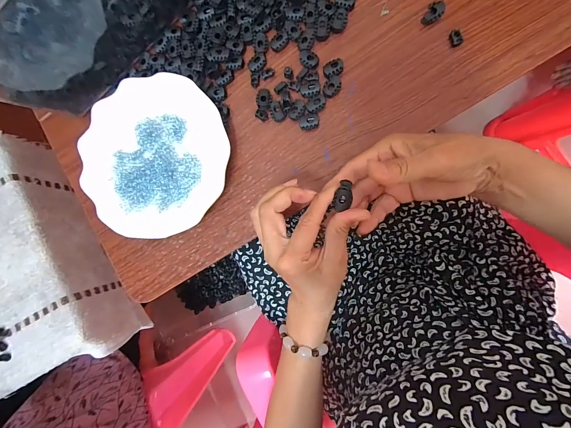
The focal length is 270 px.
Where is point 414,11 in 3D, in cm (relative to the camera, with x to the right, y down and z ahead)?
(13.8, -21.7, 29.4)

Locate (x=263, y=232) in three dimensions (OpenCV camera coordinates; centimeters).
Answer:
(-2.0, 1.7, 25.1)

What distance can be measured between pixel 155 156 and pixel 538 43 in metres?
0.423

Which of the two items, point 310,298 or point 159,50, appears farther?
point 159,50

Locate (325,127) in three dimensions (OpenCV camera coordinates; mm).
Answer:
(46, -100, 315)

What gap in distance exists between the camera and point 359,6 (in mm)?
302

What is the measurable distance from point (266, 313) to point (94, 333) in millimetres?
250

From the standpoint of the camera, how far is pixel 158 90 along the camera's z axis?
32.4 centimetres

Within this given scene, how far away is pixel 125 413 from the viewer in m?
0.511

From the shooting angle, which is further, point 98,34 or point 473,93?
point 98,34

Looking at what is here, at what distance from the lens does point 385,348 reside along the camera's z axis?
0.330 metres

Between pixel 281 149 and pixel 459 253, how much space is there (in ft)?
0.962

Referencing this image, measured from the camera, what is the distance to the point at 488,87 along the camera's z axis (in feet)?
0.921

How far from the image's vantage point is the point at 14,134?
0.452m

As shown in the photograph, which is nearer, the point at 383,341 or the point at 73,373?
the point at 383,341

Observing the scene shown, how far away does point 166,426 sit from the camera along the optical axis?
1.764 ft

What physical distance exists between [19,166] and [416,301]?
61.7 cm

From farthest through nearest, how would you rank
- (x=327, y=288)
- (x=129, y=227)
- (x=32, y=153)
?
(x=32, y=153), (x=129, y=227), (x=327, y=288)

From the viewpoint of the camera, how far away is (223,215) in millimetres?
331

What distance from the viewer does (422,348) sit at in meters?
0.303

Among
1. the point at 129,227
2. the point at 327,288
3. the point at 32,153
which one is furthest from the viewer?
the point at 32,153

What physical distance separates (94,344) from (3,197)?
26.0 centimetres

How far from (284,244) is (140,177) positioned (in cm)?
20.5
